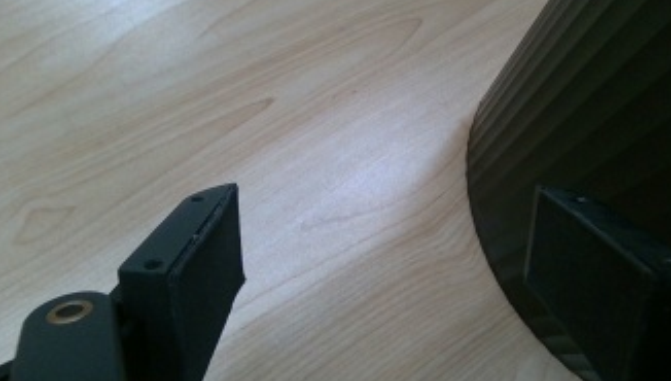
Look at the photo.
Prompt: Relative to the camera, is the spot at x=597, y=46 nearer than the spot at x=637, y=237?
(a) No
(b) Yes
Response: (a)

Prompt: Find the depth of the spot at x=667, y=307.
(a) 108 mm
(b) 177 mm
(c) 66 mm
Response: (c)

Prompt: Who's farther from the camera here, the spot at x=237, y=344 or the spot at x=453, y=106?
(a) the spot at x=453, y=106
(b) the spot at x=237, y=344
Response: (a)

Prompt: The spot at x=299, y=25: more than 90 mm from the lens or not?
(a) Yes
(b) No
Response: (a)

